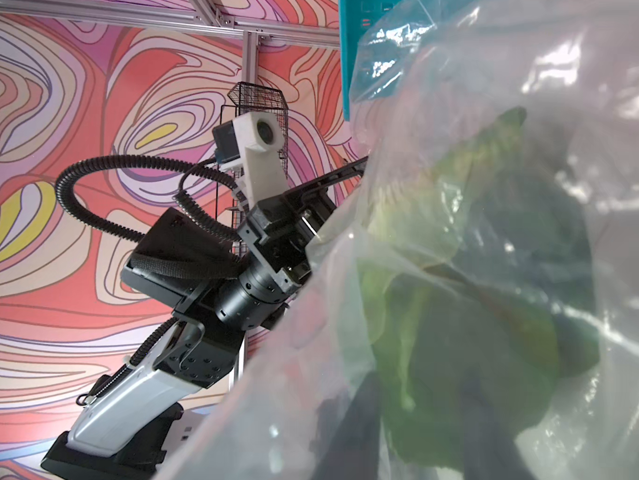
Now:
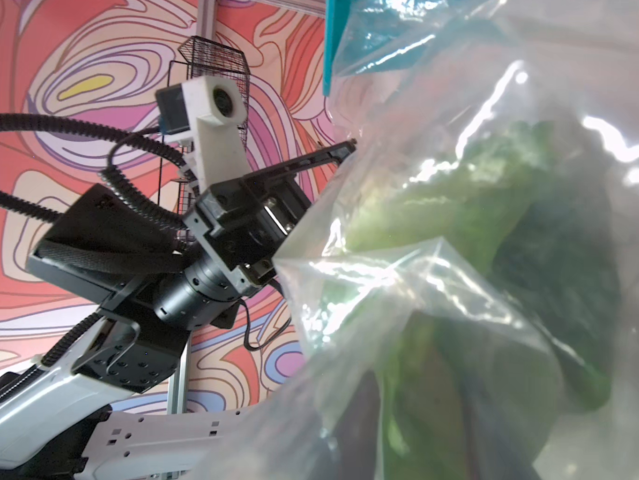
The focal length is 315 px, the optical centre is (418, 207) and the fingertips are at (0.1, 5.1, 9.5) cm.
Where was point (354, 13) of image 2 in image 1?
[361, 47]
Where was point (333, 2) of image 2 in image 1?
[345, 42]
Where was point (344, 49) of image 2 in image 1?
[356, 79]
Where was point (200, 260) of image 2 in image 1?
[251, 267]
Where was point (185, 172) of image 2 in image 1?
[237, 194]
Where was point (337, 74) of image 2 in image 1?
[354, 101]
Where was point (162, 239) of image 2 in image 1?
[220, 252]
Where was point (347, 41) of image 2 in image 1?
[358, 72]
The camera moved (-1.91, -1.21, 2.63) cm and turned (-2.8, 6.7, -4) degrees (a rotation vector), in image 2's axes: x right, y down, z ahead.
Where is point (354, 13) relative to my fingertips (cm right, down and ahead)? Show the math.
Match in image 1: (361, 47)
Lens distortion: small, but non-square pixels can throw off triangulation
Depth by eye: about 19.7 cm
Right of the camera: about -4.0 cm
Down from the camera: about -11.3 cm
Offset = (right, down, depth) - fingertips = (-4.0, -11.3, 19.7) - (0.1, 5.1, 9.5) = (-4.1, -16.4, 10.2) cm
Would the fingertips close on that exact spot? no
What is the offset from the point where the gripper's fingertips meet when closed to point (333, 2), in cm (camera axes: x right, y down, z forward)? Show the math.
Match in image 1: (345, 42)
Lens distortion: small, but non-square pixels can throw off triangulation
Depth by eye: about 18.5 cm
Right of the camera: about -5.0 cm
Down from the camera: about -11.2 cm
Offset = (right, down, depth) - fingertips = (-5.0, -11.2, 18.5) - (0.1, 5.1, 9.5) = (-5.1, -16.3, 9.0) cm
Would the fingertips close on that exact spot? no
